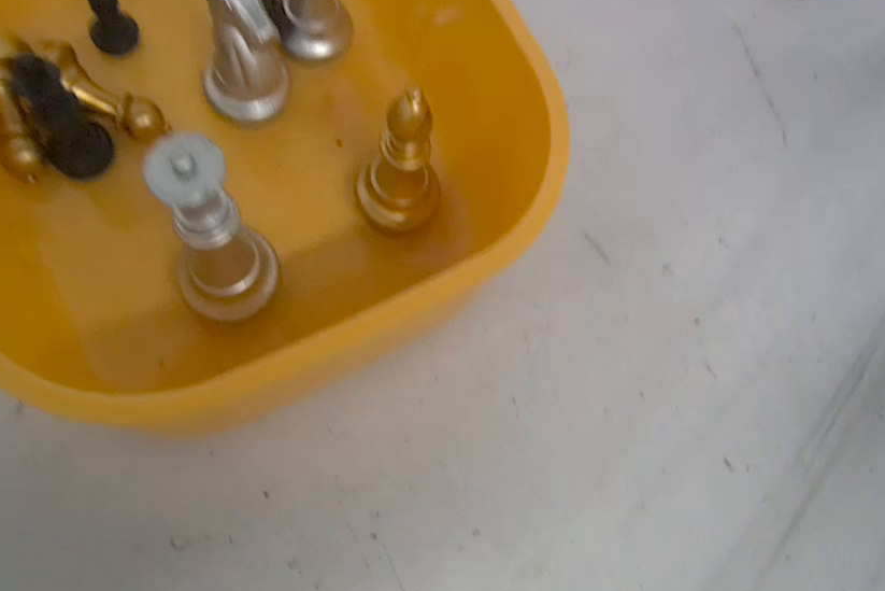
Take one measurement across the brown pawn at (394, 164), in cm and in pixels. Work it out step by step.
Actual span ≈ 4.1 cm
Edges: (388, 107), (403, 232)
Apparent span = √((403 − 388)² + (232 − 107)²) = 126 px
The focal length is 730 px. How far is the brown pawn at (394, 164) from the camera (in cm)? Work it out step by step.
Depth = focal length × actual span ÷ apparent span = 730 × 4.1 ÷ 126 = 23.8 cm
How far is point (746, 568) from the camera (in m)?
0.232
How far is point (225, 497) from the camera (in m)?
0.211
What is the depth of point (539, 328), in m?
0.246
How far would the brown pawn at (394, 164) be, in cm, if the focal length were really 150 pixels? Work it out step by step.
Depth = focal length × actual span ÷ apparent span = 150 × 4.1 ÷ 126 = 4.9 cm
